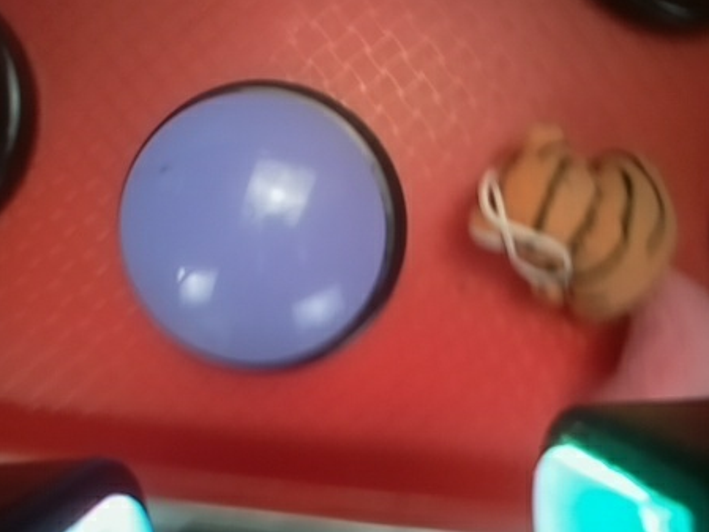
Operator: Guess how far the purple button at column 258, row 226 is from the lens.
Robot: Roughly 13.4 centimetres.
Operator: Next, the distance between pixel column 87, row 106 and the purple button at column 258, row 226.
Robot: Roughly 8.2 centimetres.
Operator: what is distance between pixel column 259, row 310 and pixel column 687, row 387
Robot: Roughly 11.8 centimetres.
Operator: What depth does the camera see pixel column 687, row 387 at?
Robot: Roughly 13.7 centimetres.
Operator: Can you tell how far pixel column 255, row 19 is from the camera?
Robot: Roughly 16.8 centimetres.
